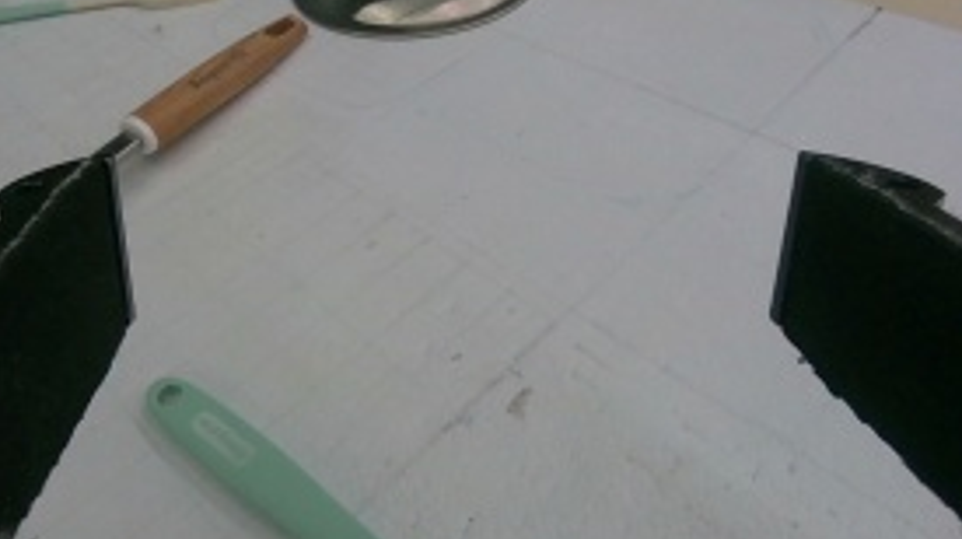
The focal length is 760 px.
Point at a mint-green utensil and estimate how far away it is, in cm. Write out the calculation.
Position in the image: (243, 460)
Edge pixels: (260, 511), (298, 466)
Span in the image = sqrt((298 - 260)^2 + (511 - 466)^2) = 59 px
Physical span: about 1.5 cm
Distance from the camera = focal length * physical span / span in the image = 760 * 1.5 / 59 = 19.3 cm
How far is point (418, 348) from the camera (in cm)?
24.3
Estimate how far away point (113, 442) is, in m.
0.229
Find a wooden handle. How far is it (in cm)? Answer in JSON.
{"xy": [232, 68], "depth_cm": 36.1}
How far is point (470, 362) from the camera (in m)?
0.236
